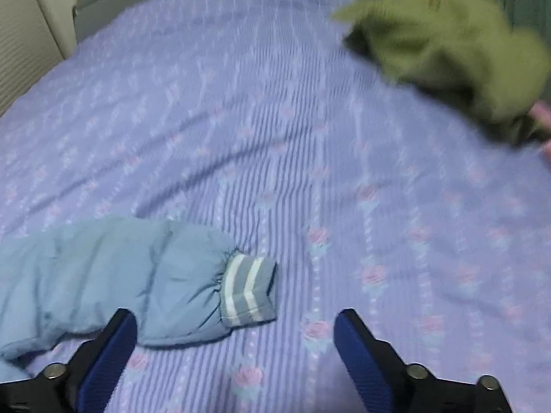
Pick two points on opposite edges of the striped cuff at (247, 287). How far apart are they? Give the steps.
Real size ≈ 6.2 cm
Endpoints: (247, 326), (248, 254)
Size in pixels = sqrt((248 - 247)^2 + (326 - 254)^2) = 72 px
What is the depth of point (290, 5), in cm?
78.6
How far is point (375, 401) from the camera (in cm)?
7.0
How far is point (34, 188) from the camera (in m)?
0.409
